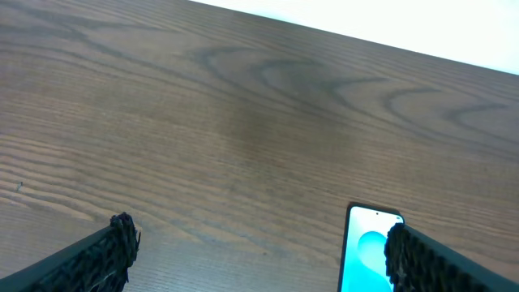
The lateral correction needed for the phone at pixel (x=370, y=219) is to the right.
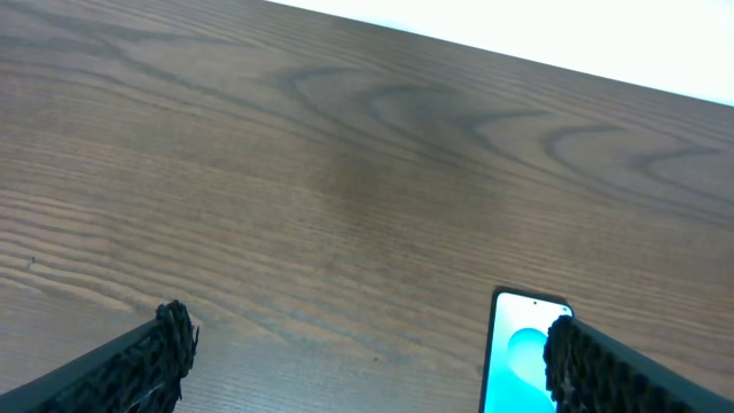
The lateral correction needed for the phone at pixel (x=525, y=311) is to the right.
